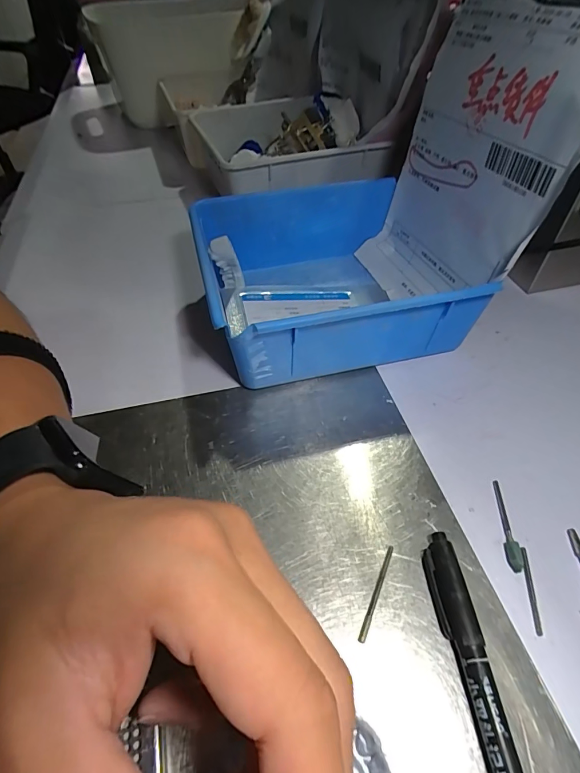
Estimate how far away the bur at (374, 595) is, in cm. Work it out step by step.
Endpoints: (391, 545), (360, 643)
Physical size ~ 4.6 cm
Size in the image = sqrt((391 - 360)**2 + (643 - 545)**2) = 103 px
Focal length ~ 400 px
Depth = focal length * physical size / size in the image = 400 * 4.6 / 103 = 17.9 cm
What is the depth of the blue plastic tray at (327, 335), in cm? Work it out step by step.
Endpoints: (225, 335), (499, 281)
Physical size ~ 19.8 cm
Size in the image = sqrt((499 - 225)**2 + (335 - 281)**2) = 279 px
Depth = focal length * physical size / size in the image = 400 * 19.8 / 279 = 28.4 cm
